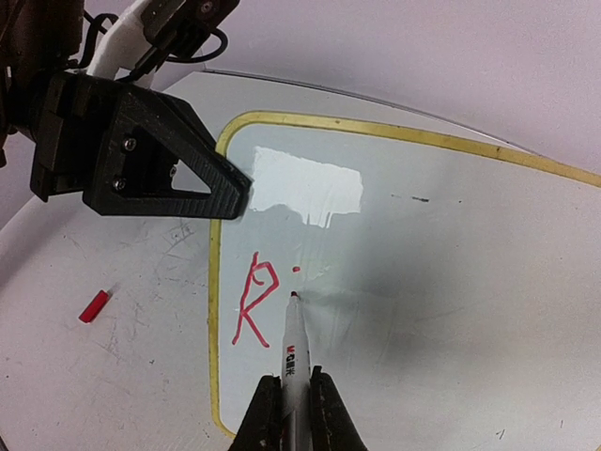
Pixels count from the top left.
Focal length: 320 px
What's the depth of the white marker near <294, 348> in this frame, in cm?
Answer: 10.5
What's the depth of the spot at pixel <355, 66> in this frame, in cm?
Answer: 53.5
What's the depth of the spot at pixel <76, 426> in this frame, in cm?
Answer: 21.8
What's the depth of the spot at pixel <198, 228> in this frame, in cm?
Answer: 36.1
